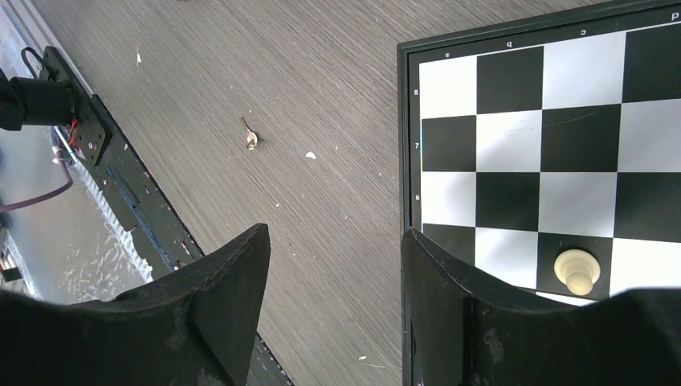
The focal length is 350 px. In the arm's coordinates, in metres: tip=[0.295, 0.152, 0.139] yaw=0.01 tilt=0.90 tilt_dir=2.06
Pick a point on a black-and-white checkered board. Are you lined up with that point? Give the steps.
Black-and-white checkered board: at (552, 117)
Where the gripper would land if lowered vertically: (415, 204)
Offset right in the picture: about 0.079 m
Offset up in the picture: about 0.056 m
Picture right, in the arm's axes = (cos(yaw), sin(yaw)) = (cos(0.01), sin(0.01)) = (1.000, 0.010)
Picture up, in the arm's axes = (-sin(yaw), cos(yaw)) = (-0.010, 1.000)
Move = offset right * picture right + offset up * picture up = 0.079 * (1.000, 0.010) + 0.056 * (-0.010, 1.000) = (0.078, 0.057) m
Target = tip + move = (0.295, 0.152) + (0.078, 0.057) = (0.373, 0.209) m
Distance to move = sqrt(0.078^2 + 0.057^2) = 0.097 m
Lined up (within 0.02 m)? 0.097 >= 0.02, so no
